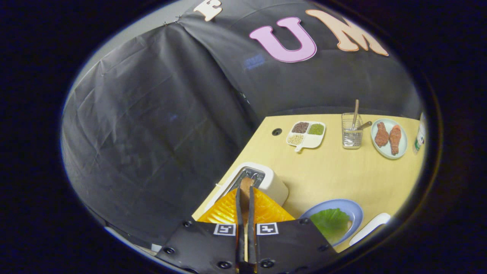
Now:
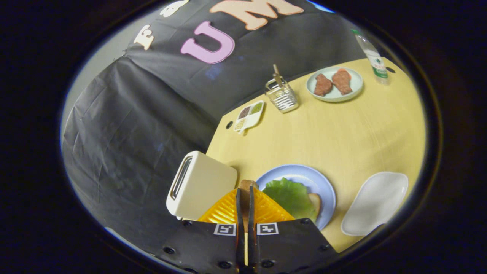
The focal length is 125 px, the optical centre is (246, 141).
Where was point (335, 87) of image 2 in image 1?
[389, 142]
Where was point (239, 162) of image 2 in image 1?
[291, 181]
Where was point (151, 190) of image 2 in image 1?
[162, 173]
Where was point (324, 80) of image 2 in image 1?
[384, 131]
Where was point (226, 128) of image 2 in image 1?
[273, 133]
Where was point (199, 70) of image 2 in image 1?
[262, 62]
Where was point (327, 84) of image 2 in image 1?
[385, 137]
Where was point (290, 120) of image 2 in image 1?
[349, 158]
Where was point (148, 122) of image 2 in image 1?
[183, 97]
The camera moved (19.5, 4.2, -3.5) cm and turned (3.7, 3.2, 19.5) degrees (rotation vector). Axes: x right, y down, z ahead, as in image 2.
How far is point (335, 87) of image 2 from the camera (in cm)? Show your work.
Match in image 1: (389, 142)
Lens distortion: too large to triangulate
Depth ≈ 28.3 cm
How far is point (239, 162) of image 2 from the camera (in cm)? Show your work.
Match in image 1: (291, 181)
Lens distortion: too large to triangulate
Depth ≈ 41.6 cm
